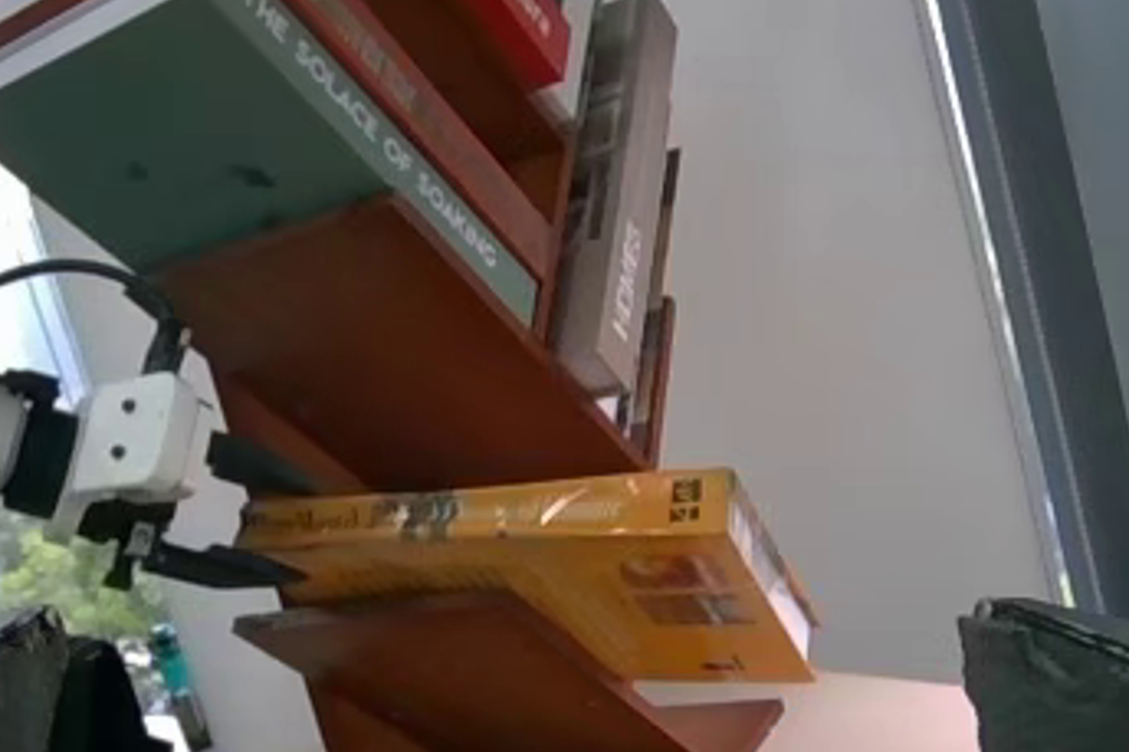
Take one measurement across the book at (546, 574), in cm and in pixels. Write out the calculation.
Physical size ~ 20.6 cm
Edges: (306, 574), (792, 574)
Size in pixels = 792 - 306 = 486 px
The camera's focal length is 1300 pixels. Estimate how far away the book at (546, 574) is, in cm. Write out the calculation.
Distance from the camera = focal length * physical size / size in pixels = 1300 * 20.6 / 486 = 55.1 cm
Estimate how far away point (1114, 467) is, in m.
0.813
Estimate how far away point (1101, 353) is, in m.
0.811
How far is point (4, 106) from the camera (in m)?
0.537
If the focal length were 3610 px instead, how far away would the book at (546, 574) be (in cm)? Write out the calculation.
Distance from the camera = focal length * physical size / size in pixels = 3610 * 20.6 / 486 = 153.0 cm
